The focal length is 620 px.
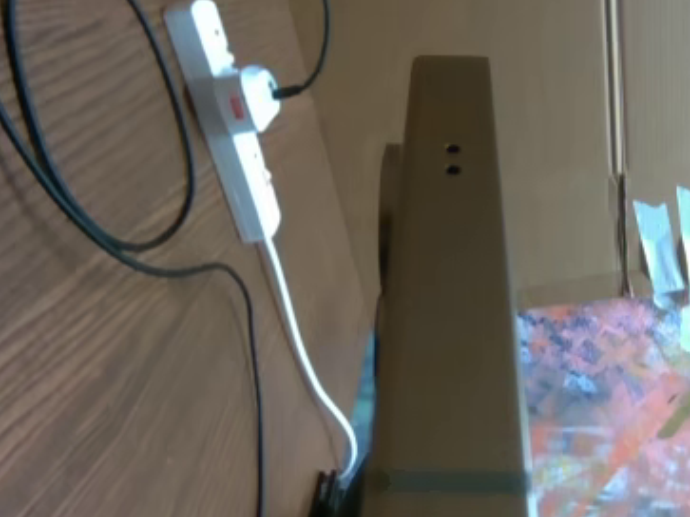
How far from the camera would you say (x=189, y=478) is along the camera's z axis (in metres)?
0.438

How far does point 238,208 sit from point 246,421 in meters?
0.186

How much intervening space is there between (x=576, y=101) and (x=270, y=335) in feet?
1.917

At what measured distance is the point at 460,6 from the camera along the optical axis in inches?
33.71

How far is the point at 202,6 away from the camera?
0.514 m

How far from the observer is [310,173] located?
85.8 centimetres

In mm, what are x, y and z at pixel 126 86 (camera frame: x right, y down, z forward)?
(-142, -114, 437)

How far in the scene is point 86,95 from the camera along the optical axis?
39.4 cm

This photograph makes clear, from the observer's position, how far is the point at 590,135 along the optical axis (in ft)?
2.977

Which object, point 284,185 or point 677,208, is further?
point 677,208

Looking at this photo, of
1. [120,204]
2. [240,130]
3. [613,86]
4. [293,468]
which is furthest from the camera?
[613,86]

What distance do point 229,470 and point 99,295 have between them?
191 millimetres

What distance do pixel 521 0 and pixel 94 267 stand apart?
70.7 cm

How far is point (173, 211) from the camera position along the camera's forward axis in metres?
0.473

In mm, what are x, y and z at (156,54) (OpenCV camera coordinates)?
(-136, -151, 483)

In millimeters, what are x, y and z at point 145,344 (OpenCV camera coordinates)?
(-123, 55, 413)

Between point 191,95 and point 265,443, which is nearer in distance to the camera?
point 191,95

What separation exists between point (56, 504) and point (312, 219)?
54.8cm

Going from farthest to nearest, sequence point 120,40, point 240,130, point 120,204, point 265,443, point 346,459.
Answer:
point 346,459 → point 265,443 → point 240,130 → point 120,40 → point 120,204

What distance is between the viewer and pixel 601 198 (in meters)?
0.947

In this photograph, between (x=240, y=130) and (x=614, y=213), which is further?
(x=614, y=213)

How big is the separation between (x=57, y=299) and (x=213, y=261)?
18.8 cm

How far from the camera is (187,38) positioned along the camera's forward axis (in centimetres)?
50.5
